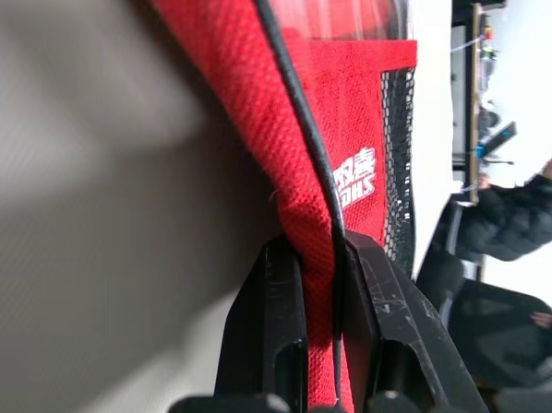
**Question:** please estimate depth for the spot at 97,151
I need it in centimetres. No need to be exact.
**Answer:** Approximately 7 centimetres.

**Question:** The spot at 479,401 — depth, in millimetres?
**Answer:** It's roughly 54 millimetres from the lens.

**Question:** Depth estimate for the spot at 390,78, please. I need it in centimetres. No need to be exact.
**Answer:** Around 16 centimetres.

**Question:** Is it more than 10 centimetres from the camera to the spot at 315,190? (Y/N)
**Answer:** N

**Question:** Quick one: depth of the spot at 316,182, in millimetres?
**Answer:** Estimated at 73 millimetres.

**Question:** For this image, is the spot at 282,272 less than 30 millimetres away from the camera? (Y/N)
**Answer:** N

